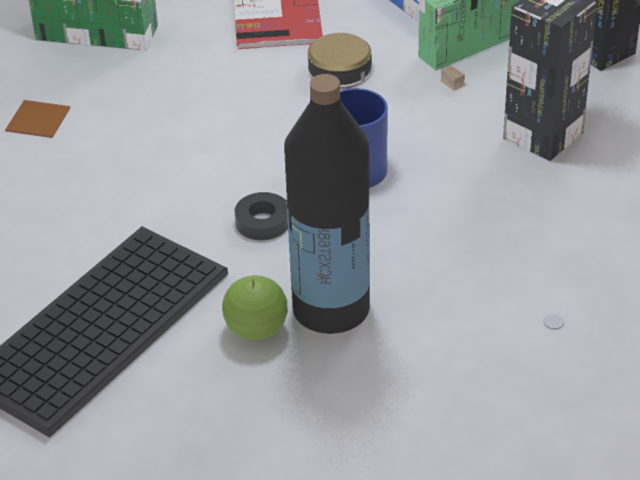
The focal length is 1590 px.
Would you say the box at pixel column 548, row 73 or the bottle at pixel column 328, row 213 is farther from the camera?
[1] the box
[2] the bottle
1
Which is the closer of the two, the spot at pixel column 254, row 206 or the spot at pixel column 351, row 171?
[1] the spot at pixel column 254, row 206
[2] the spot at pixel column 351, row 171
2
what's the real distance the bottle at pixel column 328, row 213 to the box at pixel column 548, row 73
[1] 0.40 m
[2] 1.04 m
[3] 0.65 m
1
